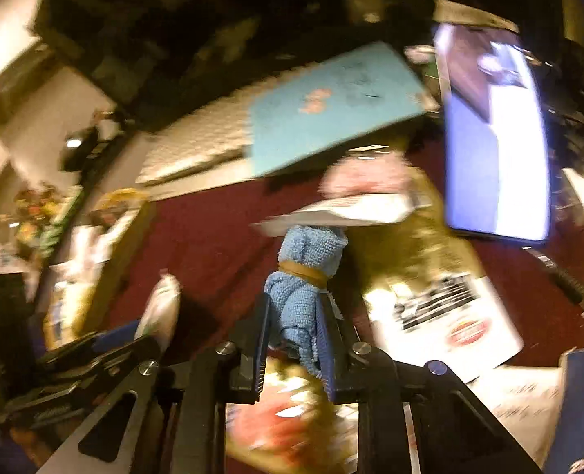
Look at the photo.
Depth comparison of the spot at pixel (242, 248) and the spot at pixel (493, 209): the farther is the spot at pixel (242, 248).
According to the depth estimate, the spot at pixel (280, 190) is 24 centimetres from the camera.
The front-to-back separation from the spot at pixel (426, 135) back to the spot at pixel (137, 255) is 12 centimetres.
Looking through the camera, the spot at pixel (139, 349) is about 14 centimetres away.
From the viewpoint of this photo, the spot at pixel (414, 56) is 19 centimetres away.
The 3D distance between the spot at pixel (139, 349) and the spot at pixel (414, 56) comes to 36 centimetres.
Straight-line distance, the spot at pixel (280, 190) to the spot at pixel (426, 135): 15 centimetres.
